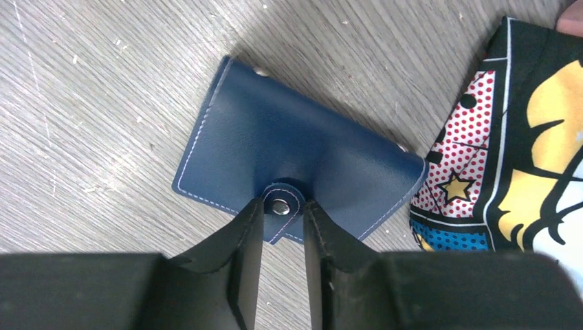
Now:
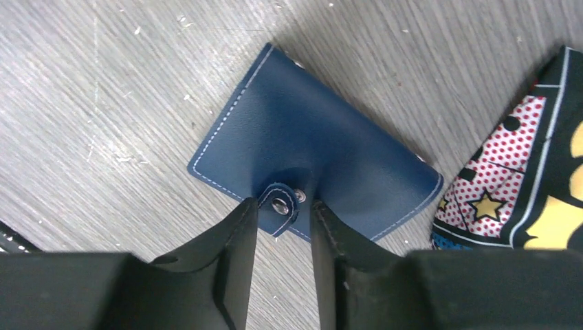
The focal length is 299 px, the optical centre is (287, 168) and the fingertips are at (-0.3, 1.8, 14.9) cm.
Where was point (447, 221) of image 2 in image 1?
[421, 207]
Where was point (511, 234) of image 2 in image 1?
[483, 211]
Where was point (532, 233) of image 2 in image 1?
[504, 208]
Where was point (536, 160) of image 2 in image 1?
[497, 135]
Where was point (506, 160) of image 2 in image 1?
[469, 138]
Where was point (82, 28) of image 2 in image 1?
[17, 64]
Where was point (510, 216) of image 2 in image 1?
[479, 194]
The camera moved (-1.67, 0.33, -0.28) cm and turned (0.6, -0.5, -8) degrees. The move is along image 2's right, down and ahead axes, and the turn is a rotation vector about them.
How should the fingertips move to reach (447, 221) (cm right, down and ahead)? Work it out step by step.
In image 1: (421, 207)
Lens distortion: small
Without the rotation = (421, 207) rotated by (-0.6, 0.5, 8) degrees = (417, 229)
Parallax in x = 417 - 447 = -30 px
Pixels from centre = 417 - 287 = 130 px
Depth = (focal length * move right - pixels from centre * move ahead) / parallax = (299 * (-1.67) - 130 * (-0.28)) / (-30) = (-499.33 - (-36.4)) / (-30) = -462.93 / (-30) = 15.4 cm
Right of the camera = (x - centre x) * depth / focal length = (447 - 287) * 15.4 / 299 = 8.2 cm
Down from the camera = (y - centre y) * depth / focal length = (221 - 168) * 15.4 / 299 = 2.7 cm
From the fingertips = (right, down, depth) - fingertips = (8.2, 2.7, 15.4) - (-0.3, 1.8, 14.9) = (8.5, 0.9, 0.5) cm
If I closed now, would that point be between the fingertips? no
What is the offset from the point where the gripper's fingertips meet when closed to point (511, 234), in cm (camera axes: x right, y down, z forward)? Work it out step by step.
In image 1: (483, 211)
Lens distortion: small
Without the rotation = (483, 211) rotated by (-0.6, 0.5, 8) degrees = (479, 242)
Parallax in x = 479 - 511 = -32 px
Pixels from centre = 479 - 287 = 192 px
Depth = (focal length * move right - pixels from centre * move ahead) / parallax = (299 * (-1.67) - 192 * (-0.28)) / (-32) = (-499.33 - (-53.76)) / (-32) = -445.57 / (-32) = 13.9 cm
Right of the camera = (x - centre x) * depth / focal length = (511 - 287) * 13.9 / 299 = 10.4 cm
Down from the camera = (y - centre y) * depth / focal length = (234 - 168) * 13.9 / 299 = 3.1 cm
From the fingertips = (right, down, depth) - fingertips = (10.4, 3.1, 13.9) - (-0.3, 1.8, 14.9) = (10.7, 1.3, -1.0) cm
If I closed now, would that point be between the fingertips? no
